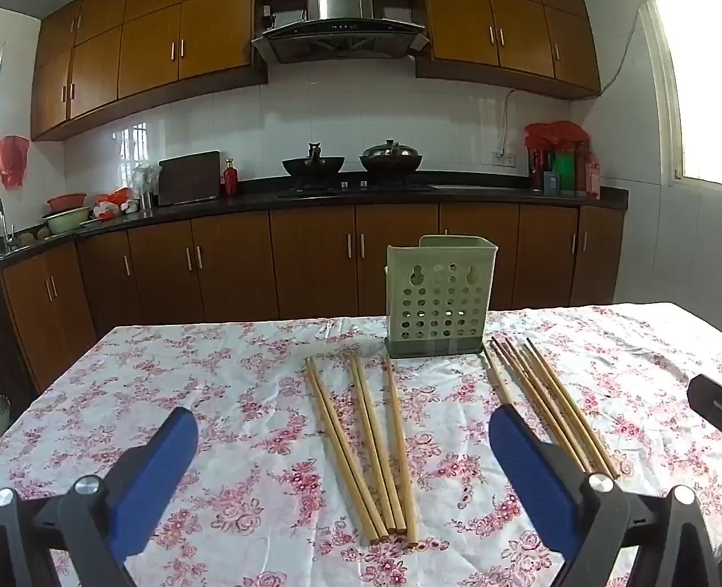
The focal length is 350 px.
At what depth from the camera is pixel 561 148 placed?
69.15 inches

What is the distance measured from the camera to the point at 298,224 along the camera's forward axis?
1512 mm

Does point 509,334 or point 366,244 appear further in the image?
point 366,244

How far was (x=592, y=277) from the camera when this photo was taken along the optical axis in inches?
65.90

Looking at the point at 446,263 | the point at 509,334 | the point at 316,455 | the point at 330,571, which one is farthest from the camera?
the point at 509,334

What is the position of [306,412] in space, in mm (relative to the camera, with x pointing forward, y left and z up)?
(336, 55, -119)

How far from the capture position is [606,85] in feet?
4.776

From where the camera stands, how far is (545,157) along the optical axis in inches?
73.36

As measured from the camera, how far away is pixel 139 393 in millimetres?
351

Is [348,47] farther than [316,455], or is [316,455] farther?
[348,47]

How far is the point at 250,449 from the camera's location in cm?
28.2

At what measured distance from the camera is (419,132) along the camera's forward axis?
6.360 ft

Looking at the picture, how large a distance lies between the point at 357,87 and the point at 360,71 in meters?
0.114

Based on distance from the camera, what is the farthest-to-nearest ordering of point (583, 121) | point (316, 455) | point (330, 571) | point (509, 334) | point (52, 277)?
1. point (583, 121)
2. point (52, 277)
3. point (509, 334)
4. point (316, 455)
5. point (330, 571)

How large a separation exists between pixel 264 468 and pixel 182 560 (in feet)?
0.361

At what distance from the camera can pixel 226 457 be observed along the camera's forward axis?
26.8 centimetres

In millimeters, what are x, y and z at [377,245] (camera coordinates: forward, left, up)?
(1565, -72, 216)

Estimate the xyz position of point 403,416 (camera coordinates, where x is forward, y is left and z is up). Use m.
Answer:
(0.328, -0.042, -0.120)

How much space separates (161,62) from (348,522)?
210.5cm

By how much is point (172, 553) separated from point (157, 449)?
6.97 inches

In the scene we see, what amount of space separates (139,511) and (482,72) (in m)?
2.181

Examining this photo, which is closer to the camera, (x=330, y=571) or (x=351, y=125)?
(x=330, y=571)

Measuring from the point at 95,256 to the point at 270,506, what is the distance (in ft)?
6.119
